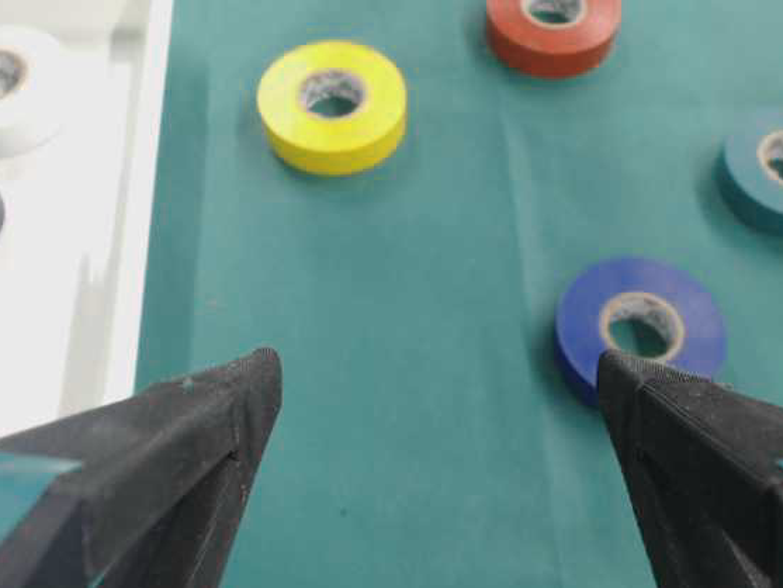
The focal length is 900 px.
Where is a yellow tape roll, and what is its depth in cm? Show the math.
Pixel: (321, 144)
Opposite edges: (259, 108), (405, 108)
Span in pixels = 405 − 259 = 146 px
True span ≈ 7.3 cm
Distance from the camera = focal length × true span / span in pixels = 900 × 7.3 / 146 = 45.0 cm
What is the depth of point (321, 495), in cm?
37.1
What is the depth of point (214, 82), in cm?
48.1
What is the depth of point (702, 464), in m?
0.12
